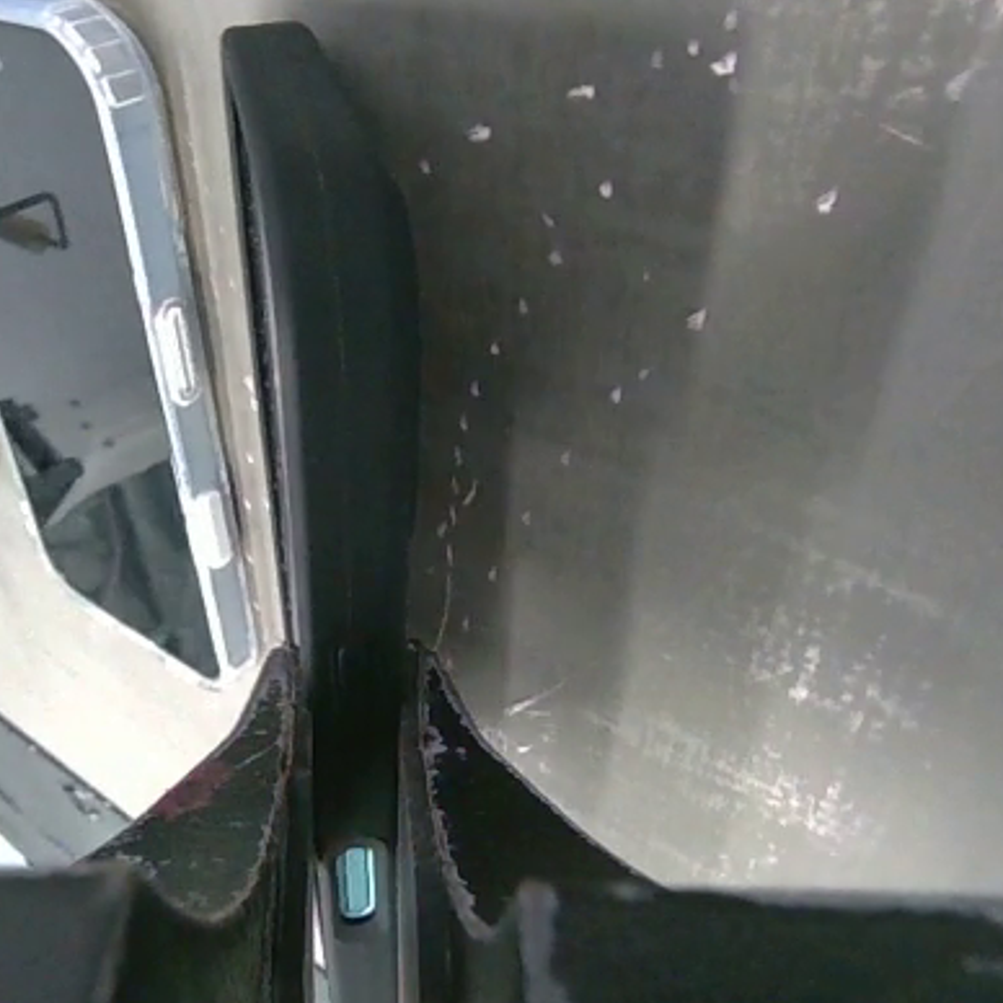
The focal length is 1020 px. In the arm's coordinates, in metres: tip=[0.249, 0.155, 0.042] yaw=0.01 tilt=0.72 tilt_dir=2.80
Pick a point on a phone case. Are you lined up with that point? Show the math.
Phone case: pixel (127, 104)
Going straight down, the gripper lands at: (490, 568)
Gap right in the image ≈ -0.065 m
Gap up in the image ≈ 0.065 m
Image right, in the arm's axes = (cos(yaw), sin(yaw)) = (cos(0.01), sin(0.01)) = (1.000, 0.010)
Image up, in the arm's axes = (-sin(yaw), cos(yaw)) = (-0.010, 1.000)
Move = gap right × image right + gap up × image up = -0.065 × (1.000, 0.010) + 0.065 × (-0.010, 1.000) = (-0.066, 0.064) m
New position = tip + move = (0.249, 0.155) + (-0.066, 0.064) = (0.183, 0.219) m
Distance to move = √((-0.066)² + 0.064²) = 0.092 m
Lined up (within 0.02 m)? 0.092 ≥ 0.02, so no
